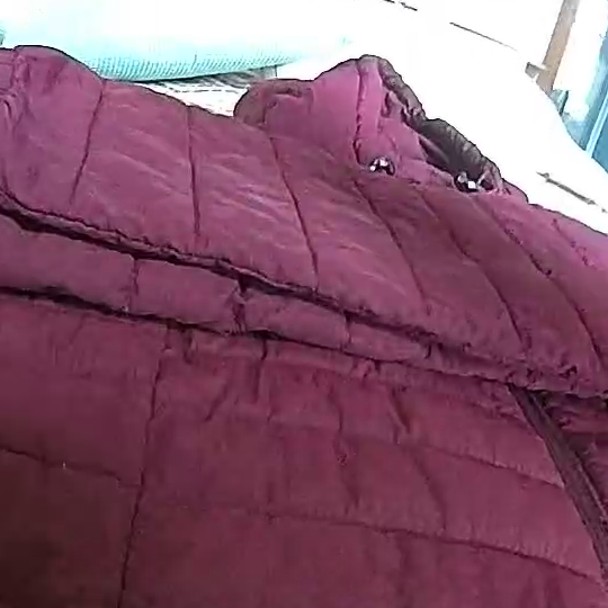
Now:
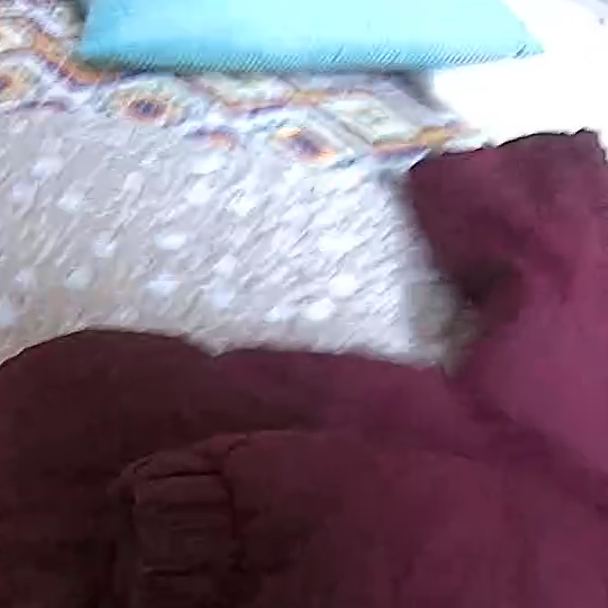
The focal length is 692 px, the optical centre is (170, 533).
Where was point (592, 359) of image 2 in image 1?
[329, 133]
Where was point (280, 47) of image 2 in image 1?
[148, 53]
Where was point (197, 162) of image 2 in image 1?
hidden
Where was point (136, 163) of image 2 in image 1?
hidden
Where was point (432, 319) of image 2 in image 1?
hidden
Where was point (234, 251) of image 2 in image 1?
hidden
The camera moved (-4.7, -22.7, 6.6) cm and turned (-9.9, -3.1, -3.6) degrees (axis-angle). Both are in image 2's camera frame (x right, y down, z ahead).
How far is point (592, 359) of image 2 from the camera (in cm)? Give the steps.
Match in image 1: (329, 133)
Lens distortion: too large to triangulate
Depth ≈ 25.2 cm
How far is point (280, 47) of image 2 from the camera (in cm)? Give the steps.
Match in image 1: (148, 53)
Lens distortion: too large to triangulate
Depth ≈ 46.2 cm
